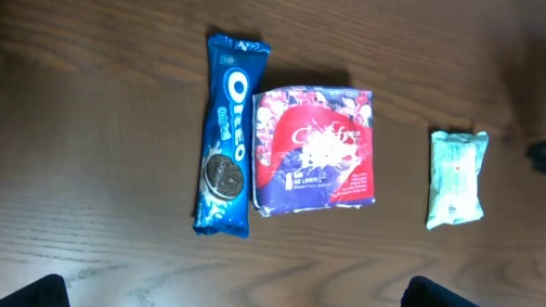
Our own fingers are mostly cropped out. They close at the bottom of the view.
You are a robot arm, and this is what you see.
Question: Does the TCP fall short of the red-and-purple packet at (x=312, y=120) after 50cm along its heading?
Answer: no

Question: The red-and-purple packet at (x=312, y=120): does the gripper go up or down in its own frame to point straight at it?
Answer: down

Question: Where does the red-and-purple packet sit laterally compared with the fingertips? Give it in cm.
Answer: right: 7.7cm

